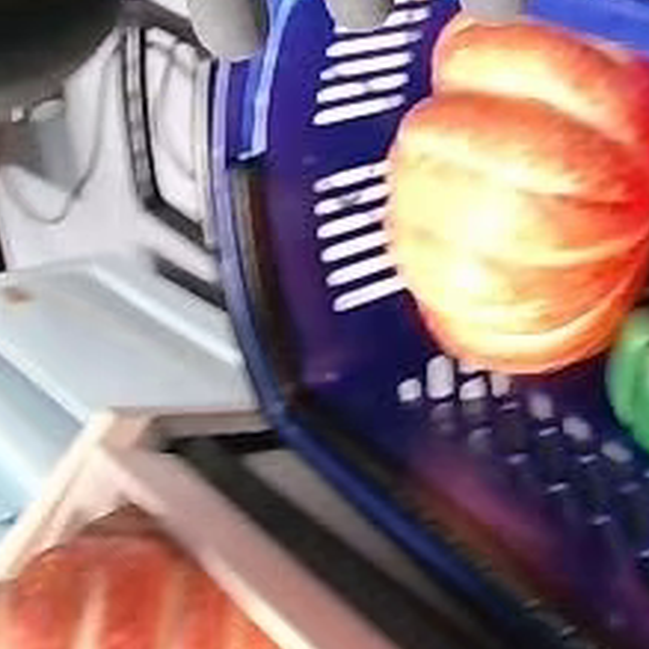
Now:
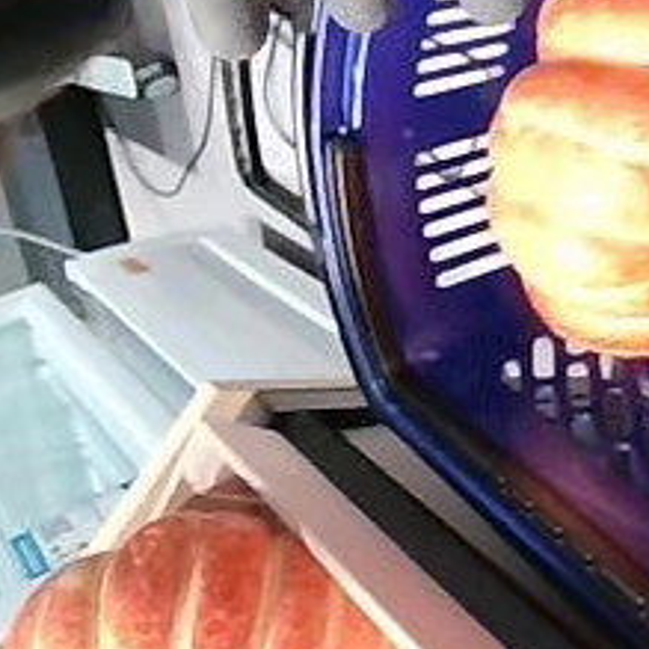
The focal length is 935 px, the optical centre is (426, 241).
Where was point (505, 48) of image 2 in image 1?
[404, 80]
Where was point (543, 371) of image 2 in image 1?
[439, 390]
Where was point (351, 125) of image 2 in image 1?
[252, 151]
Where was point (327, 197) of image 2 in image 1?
[230, 221]
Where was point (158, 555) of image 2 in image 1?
[56, 582]
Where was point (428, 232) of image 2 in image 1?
[326, 257]
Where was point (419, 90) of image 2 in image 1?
[319, 118]
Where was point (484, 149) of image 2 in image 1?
[381, 176]
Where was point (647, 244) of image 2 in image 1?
[536, 265]
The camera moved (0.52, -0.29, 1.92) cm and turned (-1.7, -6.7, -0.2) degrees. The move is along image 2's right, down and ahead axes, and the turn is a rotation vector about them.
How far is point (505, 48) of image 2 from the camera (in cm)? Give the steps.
In image 1: (404, 80)
Lens distortion: small
With the camera's turn undone = (404, 80) rotated by (1.7, 6.7, 0.2) degrees = (514, 51)
Parallax in x = 514 - 505 = 9 px, too small to triangulate
Estimated depth ≈ 54.3 cm
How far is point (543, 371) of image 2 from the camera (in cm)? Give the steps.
In image 1: (439, 390)
Lens distortion: small
With the camera's turn undone = (439, 390) rotated by (1.7, 6.7, 0.2) degrees = (548, 363)
Parallax in y = 363 - 371 = -8 px, too small to triangulate
Estimated depth ≈ 55.8 cm
